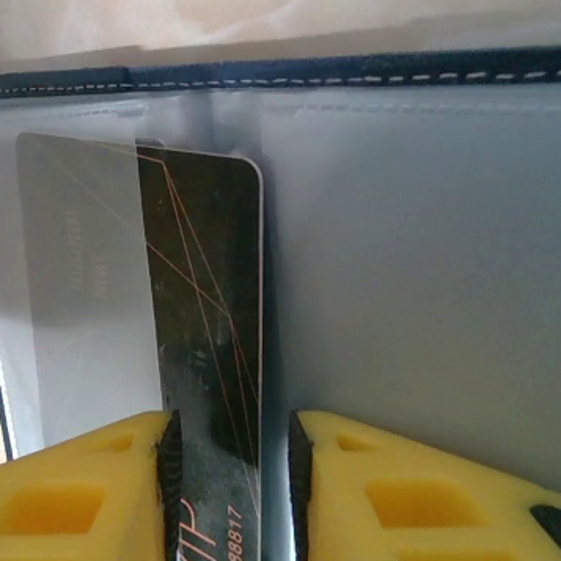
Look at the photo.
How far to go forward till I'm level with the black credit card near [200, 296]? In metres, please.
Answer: 0.015 metres.
